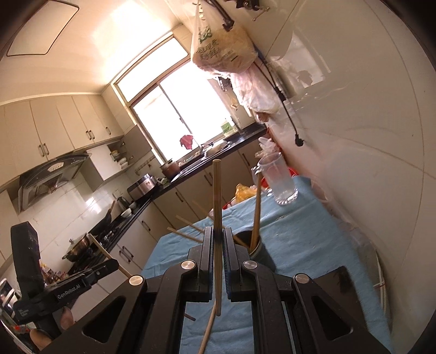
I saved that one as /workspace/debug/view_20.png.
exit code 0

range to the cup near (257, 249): 280mm.
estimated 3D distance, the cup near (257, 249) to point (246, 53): 568mm.
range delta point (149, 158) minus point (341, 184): 1759mm.
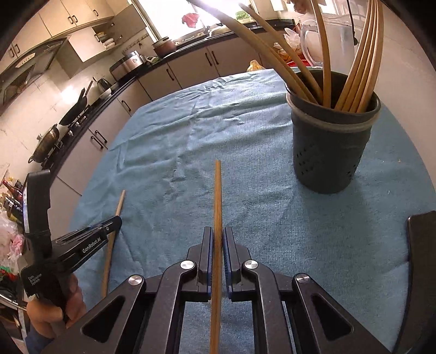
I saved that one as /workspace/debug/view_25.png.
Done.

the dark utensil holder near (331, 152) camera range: 102mm.
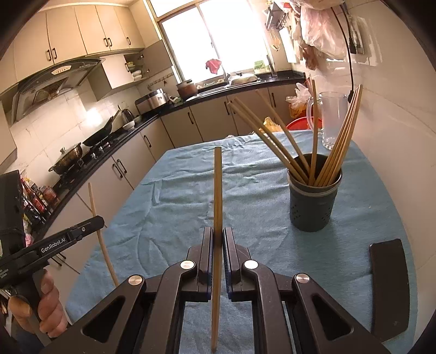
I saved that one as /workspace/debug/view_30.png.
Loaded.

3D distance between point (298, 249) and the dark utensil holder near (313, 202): 81mm.
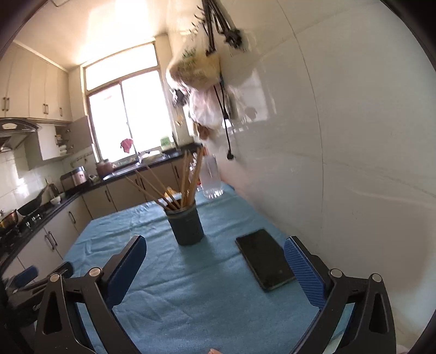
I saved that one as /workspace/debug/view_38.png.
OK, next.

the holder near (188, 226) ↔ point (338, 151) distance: 371mm.
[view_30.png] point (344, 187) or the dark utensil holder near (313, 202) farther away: Point (344, 187).
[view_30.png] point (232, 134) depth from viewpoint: 1530mm.
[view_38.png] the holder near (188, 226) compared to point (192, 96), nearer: The holder near (188, 226).
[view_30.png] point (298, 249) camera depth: 221mm.
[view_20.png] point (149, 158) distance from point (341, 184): 2240mm.
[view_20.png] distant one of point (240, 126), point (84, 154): Point (240, 126).
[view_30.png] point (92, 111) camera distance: 1273mm.
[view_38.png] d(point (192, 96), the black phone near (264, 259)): 809mm.
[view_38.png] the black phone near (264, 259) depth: 287mm.
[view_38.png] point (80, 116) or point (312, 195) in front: Point (312, 195).
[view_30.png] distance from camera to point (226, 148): 538mm.
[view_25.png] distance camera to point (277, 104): 250mm.
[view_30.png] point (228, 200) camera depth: 351mm.
